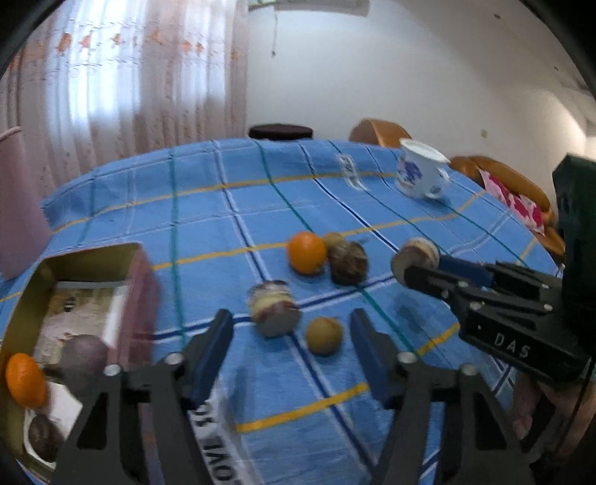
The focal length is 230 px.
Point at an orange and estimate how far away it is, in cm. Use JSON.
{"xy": [307, 251], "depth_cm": 19.9}
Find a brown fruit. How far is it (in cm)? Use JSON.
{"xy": [323, 334], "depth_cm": 14.1}
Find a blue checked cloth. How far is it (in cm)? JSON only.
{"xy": [199, 202], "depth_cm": 30.1}
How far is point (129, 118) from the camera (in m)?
0.824
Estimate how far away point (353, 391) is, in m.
0.127
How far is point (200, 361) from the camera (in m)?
0.075
